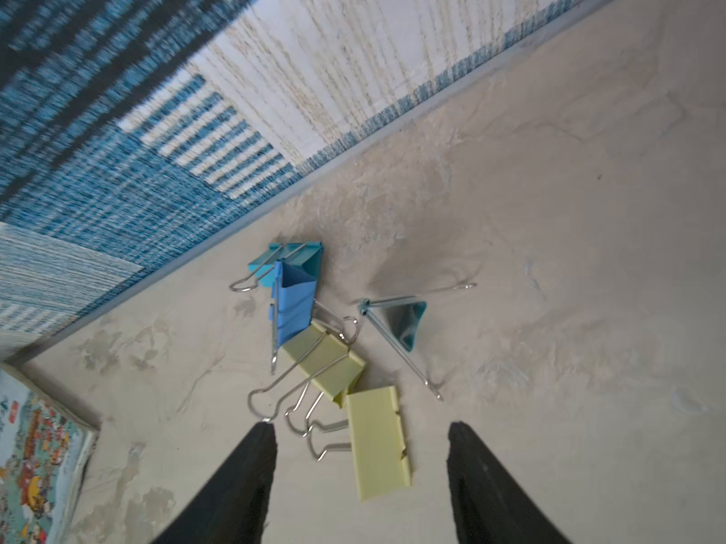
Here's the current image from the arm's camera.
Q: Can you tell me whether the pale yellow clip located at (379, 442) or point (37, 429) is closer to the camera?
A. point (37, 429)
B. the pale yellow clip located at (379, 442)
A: B.
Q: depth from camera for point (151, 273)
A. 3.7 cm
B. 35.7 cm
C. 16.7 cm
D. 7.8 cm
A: B.
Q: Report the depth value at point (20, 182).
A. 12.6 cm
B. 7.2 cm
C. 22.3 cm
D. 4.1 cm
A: C.
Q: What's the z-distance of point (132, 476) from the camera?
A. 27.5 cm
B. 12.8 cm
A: A.
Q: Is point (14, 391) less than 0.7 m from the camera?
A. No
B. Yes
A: B.
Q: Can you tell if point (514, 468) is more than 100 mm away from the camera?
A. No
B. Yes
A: B.
